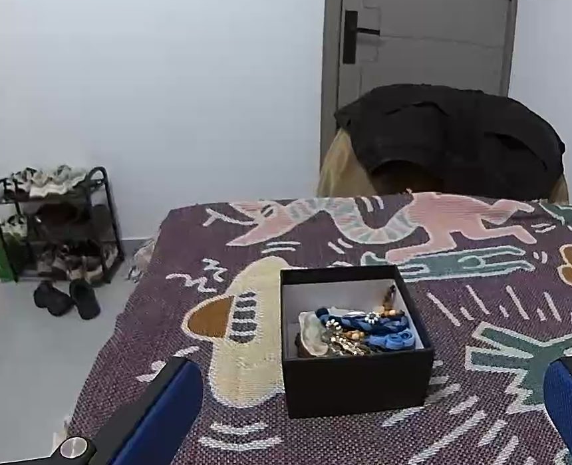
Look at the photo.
what's the gap in depth from point [533, 415] to point [179, 227]

Around 30.6 cm

Estimate the true distance between point [533, 415] and point [527, 358].

Around 7.0 cm

Q: distance between point [320, 58] and point [84, 246]?

Around 136.1 cm

Who's farther from the camera here, point [332, 428] or point [178, 161]?

Point [178, 161]

Assess if point [84, 246] is at a larger distance from the camera than point [527, 358]. Return a boolean.

True

Please tell me the depth of point [320, 58] as seen from the camera.

Around 164.1 cm

